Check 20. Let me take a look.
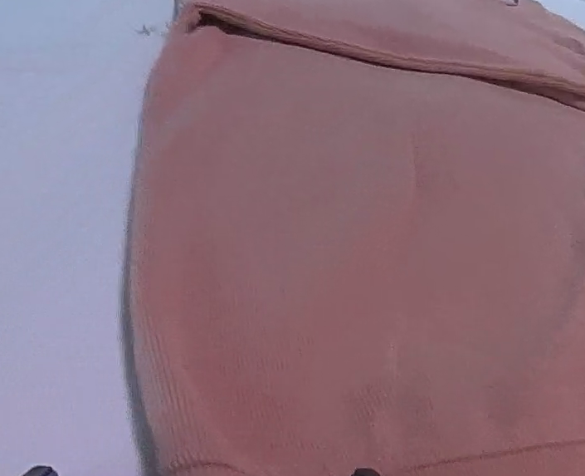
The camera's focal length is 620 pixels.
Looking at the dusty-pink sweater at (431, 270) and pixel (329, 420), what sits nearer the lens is pixel (329, 420).
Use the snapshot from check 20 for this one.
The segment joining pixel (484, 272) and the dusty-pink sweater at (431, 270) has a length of 0.9 inches.
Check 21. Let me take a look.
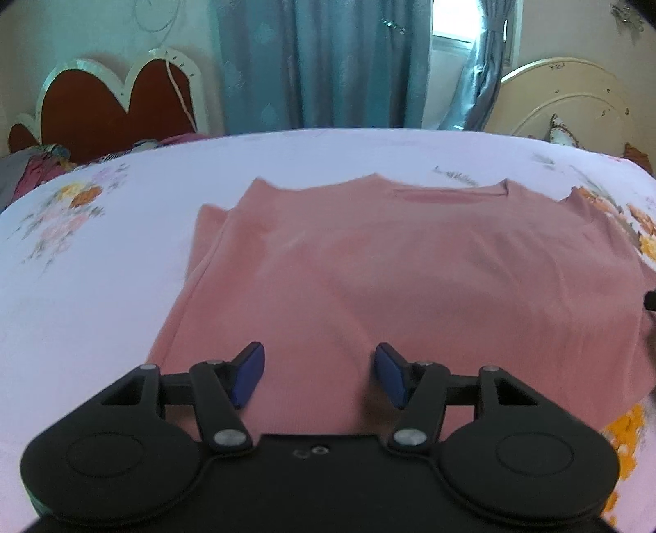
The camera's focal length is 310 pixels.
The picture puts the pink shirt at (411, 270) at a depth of 8.1 inches.
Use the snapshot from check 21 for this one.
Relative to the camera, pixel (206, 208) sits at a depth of 10.3 inches.
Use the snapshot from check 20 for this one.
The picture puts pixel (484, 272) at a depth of 9.1 inches.
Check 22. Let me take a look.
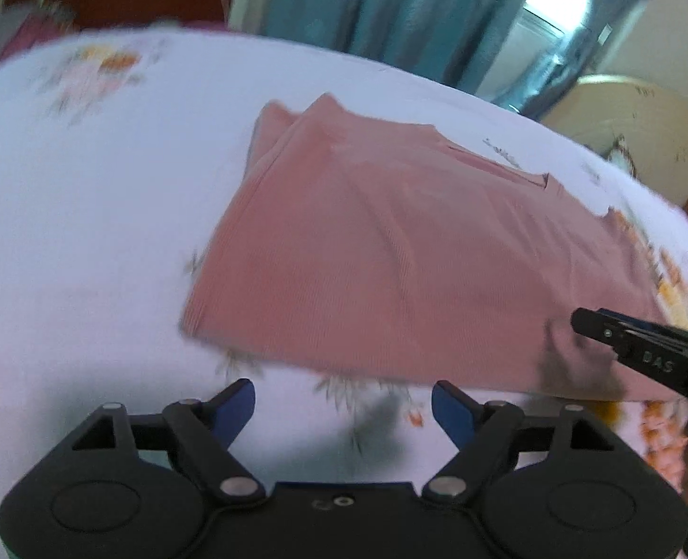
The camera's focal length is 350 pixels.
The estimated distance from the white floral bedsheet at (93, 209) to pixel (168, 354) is 5.1 inches.
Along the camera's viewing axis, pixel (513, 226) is 11.6 inches out.
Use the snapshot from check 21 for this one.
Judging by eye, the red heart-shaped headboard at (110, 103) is 39.5 inches from the camera.
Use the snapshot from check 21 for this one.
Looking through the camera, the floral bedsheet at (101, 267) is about 9.3 inches away.
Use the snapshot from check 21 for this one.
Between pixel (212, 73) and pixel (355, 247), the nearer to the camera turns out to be pixel (355, 247).
